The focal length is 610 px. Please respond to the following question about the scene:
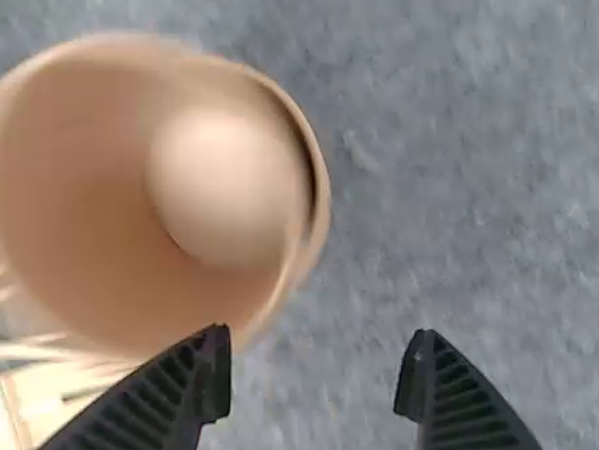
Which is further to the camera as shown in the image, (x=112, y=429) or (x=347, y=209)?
(x=347, y=209)

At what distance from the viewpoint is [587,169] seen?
267 mm

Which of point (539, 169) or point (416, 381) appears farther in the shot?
point (539, 169)

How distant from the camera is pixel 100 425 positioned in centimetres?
9.4

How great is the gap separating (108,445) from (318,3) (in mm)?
250

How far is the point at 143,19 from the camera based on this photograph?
308 millimetres

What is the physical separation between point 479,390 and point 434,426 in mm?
14

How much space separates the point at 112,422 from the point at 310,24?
0.782ft

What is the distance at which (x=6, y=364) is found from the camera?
29.1cm

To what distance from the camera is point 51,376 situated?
0.287 meters

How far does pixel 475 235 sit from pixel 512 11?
0.102 meters

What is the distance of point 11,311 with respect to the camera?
29.9 cm

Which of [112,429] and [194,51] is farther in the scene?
[194,51]

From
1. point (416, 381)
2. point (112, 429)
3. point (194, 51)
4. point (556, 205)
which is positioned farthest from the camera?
point (194, 51)

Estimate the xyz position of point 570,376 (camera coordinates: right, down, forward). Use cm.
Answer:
(11.3, 6.4, 25.7)

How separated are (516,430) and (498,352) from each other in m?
0.174

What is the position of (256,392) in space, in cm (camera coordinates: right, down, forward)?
(-2.0, 7.7, 27.5)

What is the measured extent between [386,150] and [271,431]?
13.9cm

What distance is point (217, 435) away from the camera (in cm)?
27.5

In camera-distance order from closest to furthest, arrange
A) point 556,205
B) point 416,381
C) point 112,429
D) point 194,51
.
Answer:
1. point 112,429
2. point 416,381
3. point 556,205
4. point 194,51

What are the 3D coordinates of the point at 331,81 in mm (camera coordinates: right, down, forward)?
(15, -67, 289)

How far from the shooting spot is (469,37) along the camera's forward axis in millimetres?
282

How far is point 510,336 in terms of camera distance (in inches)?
10.34
